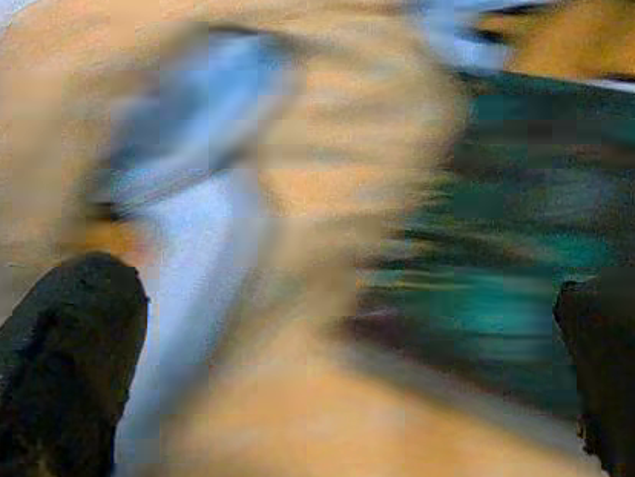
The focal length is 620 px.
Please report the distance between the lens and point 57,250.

roughly 28.6 centimeters

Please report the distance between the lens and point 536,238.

roughly 21.4 centimeters

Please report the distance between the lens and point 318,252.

roughly 22.0 centimeters

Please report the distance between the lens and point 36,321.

roughly 7.4 centimeters

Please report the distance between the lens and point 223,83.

roughly 26.4 centimeters

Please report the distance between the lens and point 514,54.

roughly 26.1 centimeters

